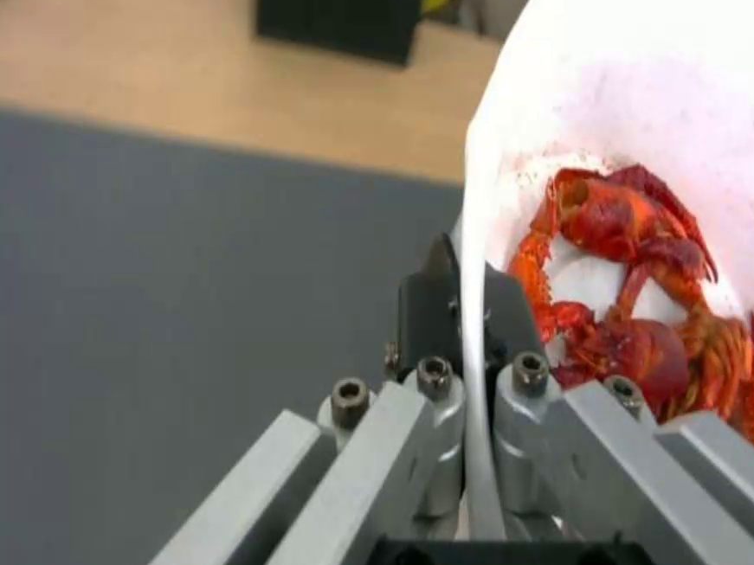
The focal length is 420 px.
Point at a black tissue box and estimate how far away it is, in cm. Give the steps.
Position in the image: (347, 3)
Edges: (255, 9), (420, 9)
Span in the image = 420 − 255 = 165 px
Physical span ≈ 19.7 cm
Distance from the camera = focal length × physical span ÷ span in the image = 420 × 19.7 ÷ 165 = 50.1 cm
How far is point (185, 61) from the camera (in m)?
0.46
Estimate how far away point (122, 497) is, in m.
0.26
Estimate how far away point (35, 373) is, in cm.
27.9
